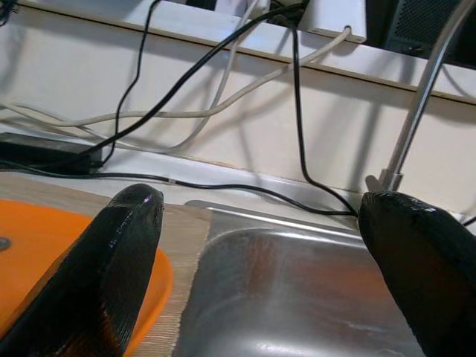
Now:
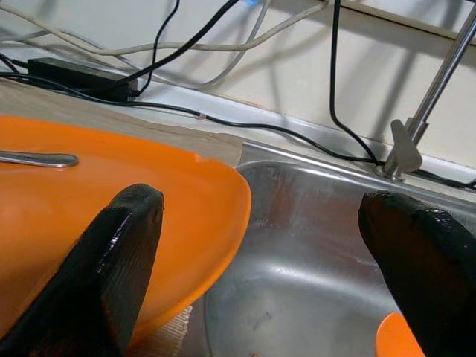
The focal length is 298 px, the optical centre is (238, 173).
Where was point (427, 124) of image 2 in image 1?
[401, 176]
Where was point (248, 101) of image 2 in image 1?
[219, 161]
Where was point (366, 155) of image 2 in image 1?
[345, 209]
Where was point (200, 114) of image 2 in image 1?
[169, 179]
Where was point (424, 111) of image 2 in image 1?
[397, 161]
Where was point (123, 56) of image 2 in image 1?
[85, 127]
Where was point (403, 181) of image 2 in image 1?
hidden
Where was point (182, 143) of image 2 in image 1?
hidden
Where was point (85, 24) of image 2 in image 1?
[45, 96]
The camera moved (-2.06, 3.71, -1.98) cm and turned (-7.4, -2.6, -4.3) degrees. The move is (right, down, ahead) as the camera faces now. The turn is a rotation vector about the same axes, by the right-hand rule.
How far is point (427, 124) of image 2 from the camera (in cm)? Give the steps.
Match in image 1: (401, 176)
Lens distortion: small
Without the rotation = (401, 176) rotated by (7.4, 2.6, 4.3) degrees = (421, 150)
Shift in y = 150 - 124 = 26 px
Pixels from centre = 150 - 173 = -23 px
Depth = (focal length · move down - pixels from centre · move ahead) / shift = (298 · 3.71 - (-23) · (-1.98)) / 26 = (1105.58 - 45.54) / 26 = 1060.04 / 26 = 40.8 cm
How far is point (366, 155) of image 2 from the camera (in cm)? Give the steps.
Match in image 1: (345, 209)
Lens distortion: small
Without the rotation = (345, 209) rotated by (7.4, 2.6, 4.3) degrees = (358, 179)
Shift in y = 179 - 155 = 24 px
Pixels from centre = 179 - 173 = 6 px
Depth = (focal length · move down - pixels from centre · move ahead) / shift = (298 · 3.71 - 6 · (-1.98)) / 24 = (1105.58 - (-11.88)) / 24 = 1117.46 / 24 = 46.6 cm
